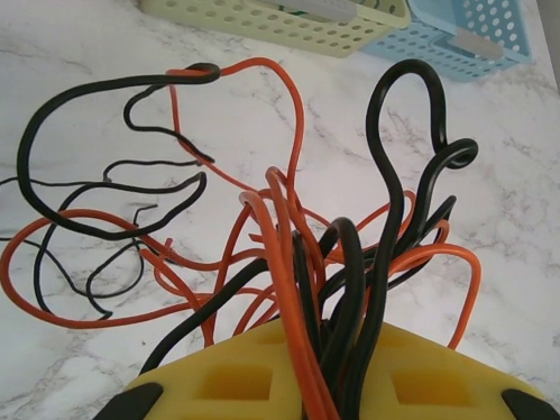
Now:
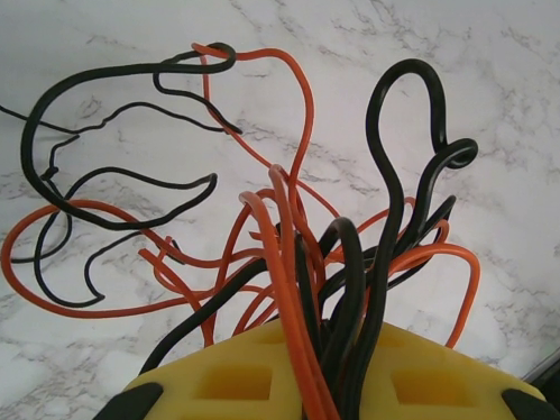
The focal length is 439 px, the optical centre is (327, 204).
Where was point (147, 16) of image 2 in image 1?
[217, 123]
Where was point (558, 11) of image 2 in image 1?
[558, 126]
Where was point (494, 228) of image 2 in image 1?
[491, 313]
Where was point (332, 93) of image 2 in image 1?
[352, 186]
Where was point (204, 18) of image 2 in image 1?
[258, 125]
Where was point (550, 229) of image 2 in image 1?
[548, 320]
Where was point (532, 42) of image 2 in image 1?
[533, 151]
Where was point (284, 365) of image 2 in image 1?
on the gripper
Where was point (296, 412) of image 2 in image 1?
on the gripper
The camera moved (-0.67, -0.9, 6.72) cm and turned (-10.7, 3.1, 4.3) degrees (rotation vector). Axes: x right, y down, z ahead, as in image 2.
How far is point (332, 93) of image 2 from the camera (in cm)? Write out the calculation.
Match in image 1: (352, 186)
Lens distortion: small
With the camera's turn undone = (352, 186) rotated by (10.7, -3.1, -4.3) degrees = (324, 101)
Parallax in x = 324 - 332 = -8 px, too small to triangulate
Depth: about 32.4 cm
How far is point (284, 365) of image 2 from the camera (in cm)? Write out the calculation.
Match in image 1: it moves with the camera, so can't triangulate
Depth: about 7.0 cm
